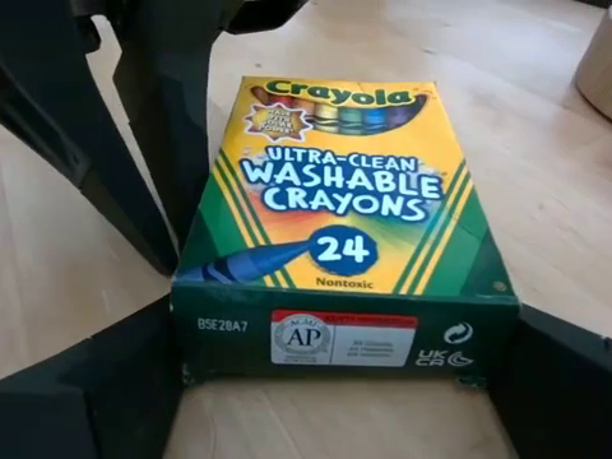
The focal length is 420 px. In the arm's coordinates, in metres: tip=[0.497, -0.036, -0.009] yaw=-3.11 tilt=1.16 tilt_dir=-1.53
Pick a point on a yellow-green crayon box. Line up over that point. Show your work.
Yellow-green crayon box: pixel (343, 191)
Spot straight below the gripper: (327, 301)
Gap right in the picture: about 0.004 m
Gap up in the picture: about 0.016 m
Picture right, in the arm's axes = (cos(yaw), sin(yaw)) = (cos(-3.11), sin(-3.11)) = (-1.000, -0.032)
Picture up, in the arm's axes = (-sin(yaw), cos(yaw)) = (0.032, -1.000)
Move = gap right * picture right + gap up * picture up = 0.004 * (-1.000, -0.032) + 0.016 * (0.032, -1.000) = (-0.003, -0.016) m
Target = tip + move = (0.497, -0.036) + (-0.003, -0.016) = (0.494, -0.052) m
Distance to move = sqrt((-0.003)^2 + (-0.016)^2) = 0.016 m
Lined up before moving (within 0.02 m)? 0.016 < 0.02, so yes
